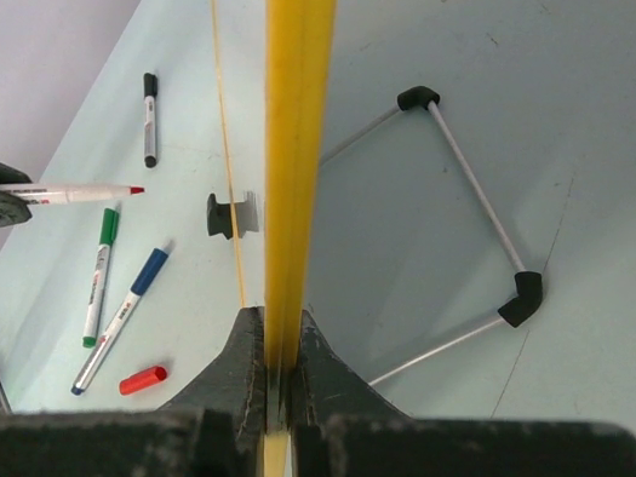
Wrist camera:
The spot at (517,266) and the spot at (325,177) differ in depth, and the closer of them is the spot at (517,266).
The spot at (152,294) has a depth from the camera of 413 mm.
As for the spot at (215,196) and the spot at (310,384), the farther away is the spot at (215,196).
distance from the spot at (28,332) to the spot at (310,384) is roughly 543 mm
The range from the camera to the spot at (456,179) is 279 mm.
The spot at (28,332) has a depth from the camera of 530 mm.
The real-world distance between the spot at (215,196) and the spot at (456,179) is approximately 194 mm.
